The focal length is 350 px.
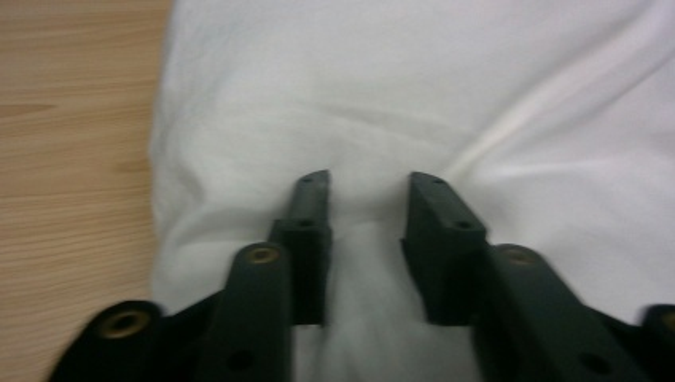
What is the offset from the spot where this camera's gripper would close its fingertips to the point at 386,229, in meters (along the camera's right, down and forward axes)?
(0.008, 0.007, 0.014)

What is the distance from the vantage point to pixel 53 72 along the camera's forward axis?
20.6 centimetres

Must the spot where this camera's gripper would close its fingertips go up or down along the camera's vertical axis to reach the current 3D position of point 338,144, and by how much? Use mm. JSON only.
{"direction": "up", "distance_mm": 26}

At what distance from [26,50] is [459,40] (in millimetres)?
261

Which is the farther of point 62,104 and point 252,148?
point 62,104

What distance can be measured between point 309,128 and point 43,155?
136mm

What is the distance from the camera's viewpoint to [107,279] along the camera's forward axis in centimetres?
13.3

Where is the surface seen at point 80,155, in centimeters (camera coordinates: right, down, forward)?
(-12.7, -1.8, 16.9)

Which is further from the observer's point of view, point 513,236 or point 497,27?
point 497,27

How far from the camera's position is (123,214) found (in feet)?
0.496

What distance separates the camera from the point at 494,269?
6.9 cm

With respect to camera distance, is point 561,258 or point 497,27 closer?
point 561,258

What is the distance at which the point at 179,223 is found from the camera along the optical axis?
0.381 ft

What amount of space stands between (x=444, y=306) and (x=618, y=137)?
0.466 ft

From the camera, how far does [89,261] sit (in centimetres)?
13.7

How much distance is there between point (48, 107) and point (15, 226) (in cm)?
7.9

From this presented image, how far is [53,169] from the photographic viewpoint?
0.533ft

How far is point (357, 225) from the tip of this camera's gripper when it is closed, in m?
0.017

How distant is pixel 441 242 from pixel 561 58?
12.9 centimetres

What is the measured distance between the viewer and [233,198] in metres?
0.115

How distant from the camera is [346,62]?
0.149 meters

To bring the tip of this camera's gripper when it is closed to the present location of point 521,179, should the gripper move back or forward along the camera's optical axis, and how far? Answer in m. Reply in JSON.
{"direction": "forward", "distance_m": 0.031}

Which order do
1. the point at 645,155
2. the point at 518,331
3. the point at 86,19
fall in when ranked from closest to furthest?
1. the point at 518,331
2. the point at 645,155
3. the point at 86,19

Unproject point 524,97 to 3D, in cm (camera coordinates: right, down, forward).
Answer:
(8.3, -4.2, 15.3)

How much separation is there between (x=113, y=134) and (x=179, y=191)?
0.278 ft

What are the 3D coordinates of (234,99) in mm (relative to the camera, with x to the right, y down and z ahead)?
(-40, -35, 133)

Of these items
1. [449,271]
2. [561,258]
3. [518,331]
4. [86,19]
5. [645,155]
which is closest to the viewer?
[518,331]
